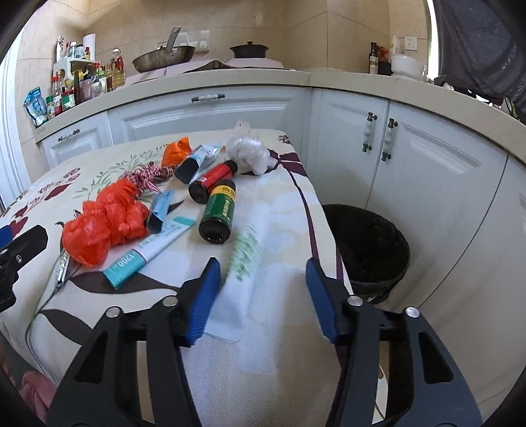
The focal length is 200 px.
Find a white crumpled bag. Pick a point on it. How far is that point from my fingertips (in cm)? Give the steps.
Where the fingertips would meet: at (265, 267), depth ≈ 12.9 cm
White crumpled bag: at (249, 154), depth ≈ 21.5 cm
Forward = object depth - fingertip depth = 21.5 - 12.9 = 8.6 cm
Right of the fingertips ≈ -1.7 cm
Down from the fingertips ≈ -9.9 cm
Total distance = √(forward² + right² + down²) = √(8.6² + (-1.7)² + (-9.9)²) = 13.2 cm
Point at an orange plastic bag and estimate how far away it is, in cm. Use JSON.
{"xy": [101, 222], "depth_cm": 11.6}
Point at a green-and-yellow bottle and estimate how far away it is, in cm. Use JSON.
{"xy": [219, 212], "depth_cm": 14.3}
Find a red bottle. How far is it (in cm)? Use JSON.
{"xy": [211, 179], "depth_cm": 19.2}
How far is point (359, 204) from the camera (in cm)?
61.7
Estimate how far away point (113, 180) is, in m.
0.248
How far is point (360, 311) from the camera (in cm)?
6.8
